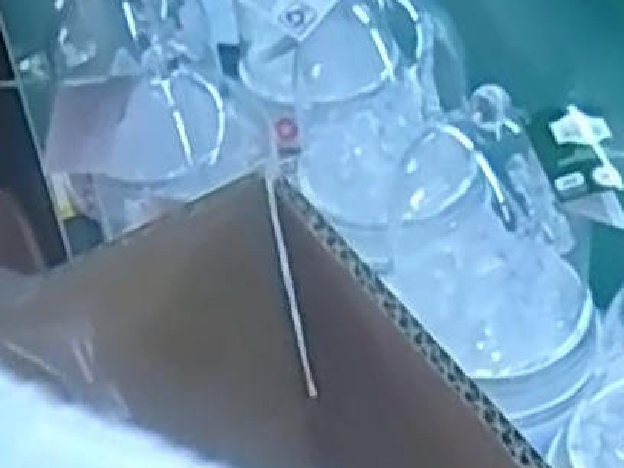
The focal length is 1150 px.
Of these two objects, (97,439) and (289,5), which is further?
(289,5)

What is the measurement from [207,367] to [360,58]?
56.0 cm

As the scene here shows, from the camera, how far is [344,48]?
91.0 cm

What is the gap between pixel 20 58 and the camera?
3.656 ft

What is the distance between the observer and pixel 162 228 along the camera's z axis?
1.152 ft

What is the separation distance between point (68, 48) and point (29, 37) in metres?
0.035

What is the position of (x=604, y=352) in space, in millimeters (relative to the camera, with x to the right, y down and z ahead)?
(187, 76, 726)

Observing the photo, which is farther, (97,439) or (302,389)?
(302,389)

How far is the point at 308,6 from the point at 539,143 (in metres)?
0.208

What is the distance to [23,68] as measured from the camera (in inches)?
43.75

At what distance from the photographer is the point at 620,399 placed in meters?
0.702

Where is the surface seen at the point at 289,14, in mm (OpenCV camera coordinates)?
(-14, -146, 779)

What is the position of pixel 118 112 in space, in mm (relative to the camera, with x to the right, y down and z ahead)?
(-122, -76, 740)

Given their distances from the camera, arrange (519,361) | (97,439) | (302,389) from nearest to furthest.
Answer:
(97,439) → (302,389) → (519,361)

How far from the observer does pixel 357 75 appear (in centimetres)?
92.6

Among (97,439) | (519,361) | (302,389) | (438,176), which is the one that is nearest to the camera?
(97,439)

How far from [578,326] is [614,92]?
576 millimetres

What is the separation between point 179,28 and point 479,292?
330mm

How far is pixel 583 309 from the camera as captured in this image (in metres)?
0.760

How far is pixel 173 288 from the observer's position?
0.367 metres

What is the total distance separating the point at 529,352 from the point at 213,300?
1.326 feet

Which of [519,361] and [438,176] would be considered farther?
[438,176]

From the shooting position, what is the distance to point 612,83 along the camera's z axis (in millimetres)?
1266
